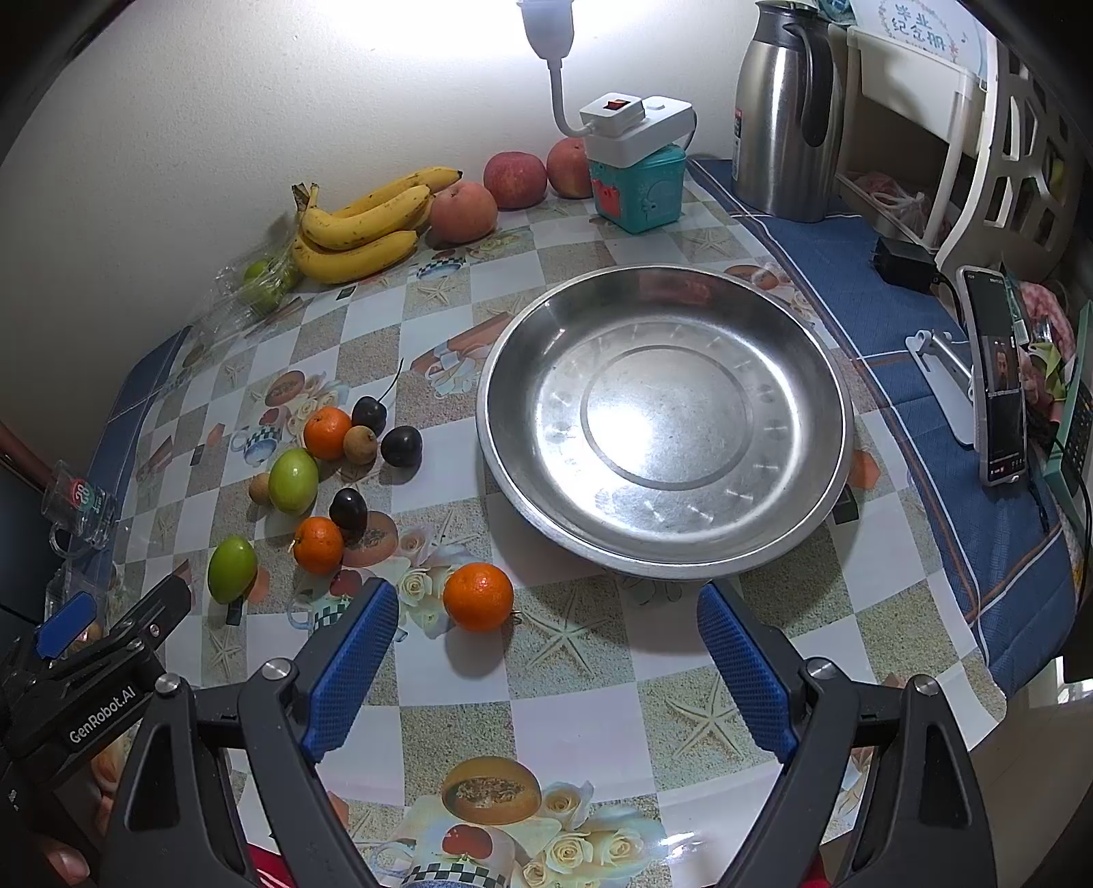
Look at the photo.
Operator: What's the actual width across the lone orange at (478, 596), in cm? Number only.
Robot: 3.7
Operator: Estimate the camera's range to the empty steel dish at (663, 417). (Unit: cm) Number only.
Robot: 26.4
